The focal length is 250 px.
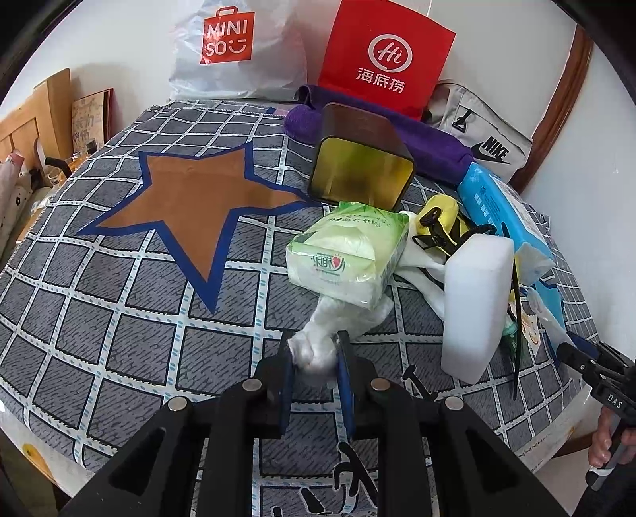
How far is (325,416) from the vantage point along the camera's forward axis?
10.7cm

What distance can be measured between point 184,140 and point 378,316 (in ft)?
0.902

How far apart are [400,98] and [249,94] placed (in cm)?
28.9

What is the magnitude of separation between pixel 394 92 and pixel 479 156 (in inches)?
10.00

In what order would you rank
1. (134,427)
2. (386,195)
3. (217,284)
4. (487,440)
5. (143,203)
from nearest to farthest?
(487,440), (134,427), (217,284), (143,203), (386,195)

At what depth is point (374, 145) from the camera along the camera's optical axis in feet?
0.527

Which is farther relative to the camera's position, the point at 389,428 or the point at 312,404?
the point at 312,404

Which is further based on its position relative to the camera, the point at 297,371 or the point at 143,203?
the point at 143,203

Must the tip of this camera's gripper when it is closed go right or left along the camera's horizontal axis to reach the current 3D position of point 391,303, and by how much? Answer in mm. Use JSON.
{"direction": "right", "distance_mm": 48}

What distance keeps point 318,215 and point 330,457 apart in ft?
0.546

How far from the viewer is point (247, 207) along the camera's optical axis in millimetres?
176

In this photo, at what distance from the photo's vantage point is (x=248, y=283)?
13.9cm

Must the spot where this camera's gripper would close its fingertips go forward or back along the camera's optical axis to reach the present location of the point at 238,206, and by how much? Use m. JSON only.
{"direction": "forward", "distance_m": 0.043}

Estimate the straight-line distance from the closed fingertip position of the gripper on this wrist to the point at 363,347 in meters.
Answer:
0.029

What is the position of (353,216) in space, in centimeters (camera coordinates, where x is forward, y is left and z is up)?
(13.6, -2.2, 3.5)

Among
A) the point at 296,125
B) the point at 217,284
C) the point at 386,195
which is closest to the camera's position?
the point at 217,284

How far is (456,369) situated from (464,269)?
2.73 inches

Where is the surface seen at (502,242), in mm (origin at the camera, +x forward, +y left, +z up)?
(106, -105, 19)

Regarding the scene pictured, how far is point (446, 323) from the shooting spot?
4.75 inches

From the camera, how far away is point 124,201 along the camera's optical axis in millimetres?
149

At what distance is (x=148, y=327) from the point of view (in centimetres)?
10.9

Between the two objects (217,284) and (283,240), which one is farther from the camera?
(283,240)

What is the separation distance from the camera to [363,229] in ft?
0.411

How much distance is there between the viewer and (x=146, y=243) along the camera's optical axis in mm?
136

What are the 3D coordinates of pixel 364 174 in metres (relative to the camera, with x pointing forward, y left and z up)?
(0.180, -0.040, 0.082)

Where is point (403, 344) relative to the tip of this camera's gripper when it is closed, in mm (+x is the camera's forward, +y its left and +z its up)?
(10, -55, -8)

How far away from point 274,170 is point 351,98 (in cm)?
30.9
